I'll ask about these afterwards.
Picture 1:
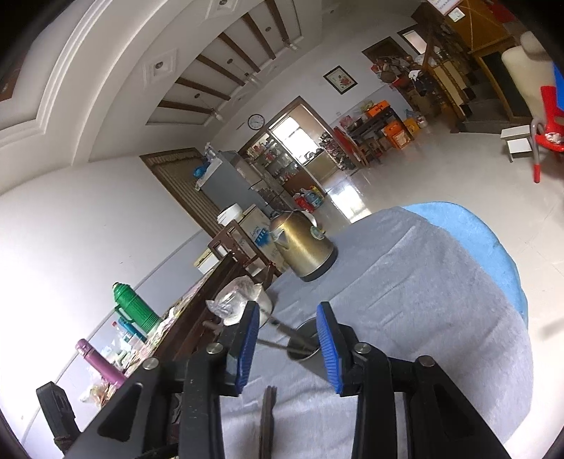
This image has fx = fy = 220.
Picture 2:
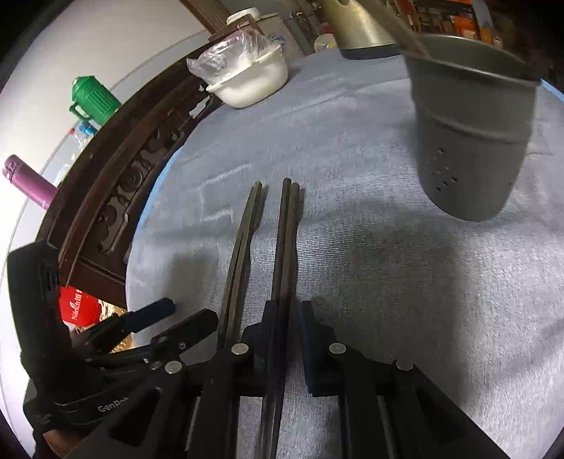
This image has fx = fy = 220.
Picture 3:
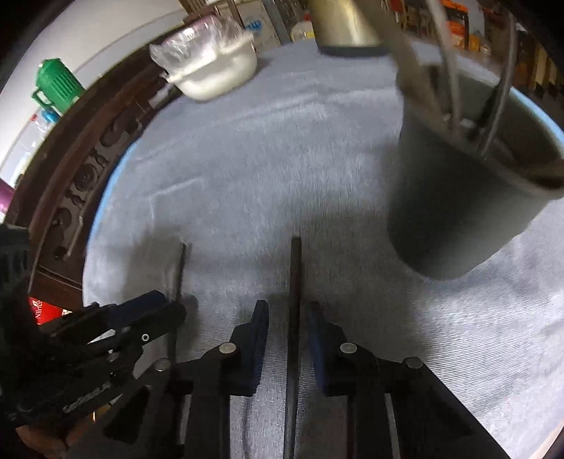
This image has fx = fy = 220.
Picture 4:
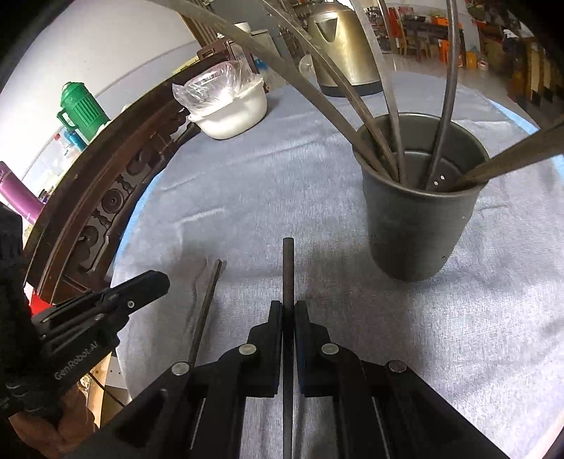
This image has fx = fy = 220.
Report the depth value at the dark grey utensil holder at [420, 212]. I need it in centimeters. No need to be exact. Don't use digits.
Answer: Eight centimetres.
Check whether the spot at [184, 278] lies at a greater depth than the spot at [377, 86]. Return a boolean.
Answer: False
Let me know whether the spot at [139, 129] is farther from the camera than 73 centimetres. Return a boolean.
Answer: False
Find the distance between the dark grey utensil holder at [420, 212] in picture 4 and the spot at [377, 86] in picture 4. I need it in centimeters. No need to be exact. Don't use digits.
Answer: Forty centimetres.
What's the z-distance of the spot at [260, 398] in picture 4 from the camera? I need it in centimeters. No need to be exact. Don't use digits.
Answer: Thirteen centimetres.
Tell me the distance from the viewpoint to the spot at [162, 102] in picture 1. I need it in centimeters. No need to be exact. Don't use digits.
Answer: Two hundred nineteen centimetres.
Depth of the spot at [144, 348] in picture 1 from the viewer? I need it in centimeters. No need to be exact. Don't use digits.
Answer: Seventy-four centimetres.
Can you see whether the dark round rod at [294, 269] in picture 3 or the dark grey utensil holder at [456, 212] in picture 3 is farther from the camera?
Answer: The dark round rod.
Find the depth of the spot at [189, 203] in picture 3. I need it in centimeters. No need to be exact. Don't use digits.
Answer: Twenty-one centimetres.
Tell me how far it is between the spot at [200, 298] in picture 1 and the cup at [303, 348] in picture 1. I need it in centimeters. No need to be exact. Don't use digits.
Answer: Sixty-five centimetres.
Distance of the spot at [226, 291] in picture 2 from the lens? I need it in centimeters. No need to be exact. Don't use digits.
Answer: Fifteen centimetres.
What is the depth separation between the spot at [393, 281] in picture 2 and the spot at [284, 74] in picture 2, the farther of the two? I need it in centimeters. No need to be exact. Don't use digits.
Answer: Twenty-five centimetres.
